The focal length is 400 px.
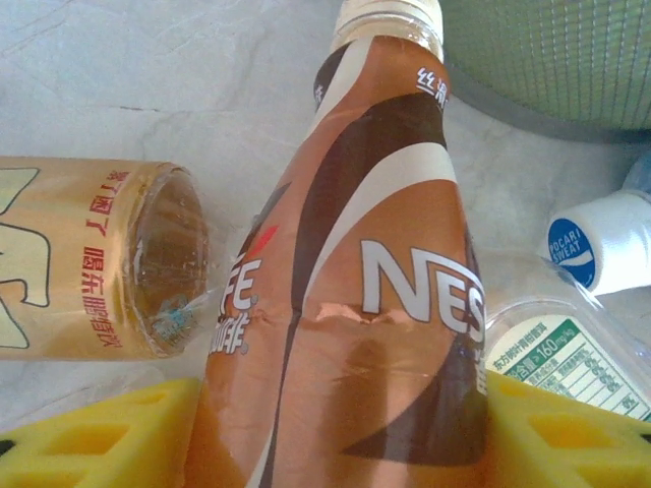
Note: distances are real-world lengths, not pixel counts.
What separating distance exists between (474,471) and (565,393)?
56mm

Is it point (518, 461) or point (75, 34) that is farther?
point (75, 34)

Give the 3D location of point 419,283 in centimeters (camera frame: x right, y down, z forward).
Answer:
(1.6, 0.6, 6.4)

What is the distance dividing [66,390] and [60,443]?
0.395 ft

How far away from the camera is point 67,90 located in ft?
0.568

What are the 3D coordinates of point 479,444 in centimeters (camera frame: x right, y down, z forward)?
(2.6, 3.2, 6.4)

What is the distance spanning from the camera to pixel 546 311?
108 mm

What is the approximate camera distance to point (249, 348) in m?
0.067

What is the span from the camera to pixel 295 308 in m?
0.065

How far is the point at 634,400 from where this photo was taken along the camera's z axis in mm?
100

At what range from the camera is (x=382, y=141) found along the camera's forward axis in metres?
0.079

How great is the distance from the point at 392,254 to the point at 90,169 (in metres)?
0.099

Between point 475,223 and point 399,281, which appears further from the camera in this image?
point 475,223

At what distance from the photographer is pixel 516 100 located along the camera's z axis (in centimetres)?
14.7

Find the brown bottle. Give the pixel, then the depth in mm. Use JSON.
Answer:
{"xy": [376, 254], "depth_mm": 65}

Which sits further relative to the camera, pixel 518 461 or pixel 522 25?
pixel 522 25

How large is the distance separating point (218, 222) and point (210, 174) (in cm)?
2.1

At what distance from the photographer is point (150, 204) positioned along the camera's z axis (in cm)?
11.2
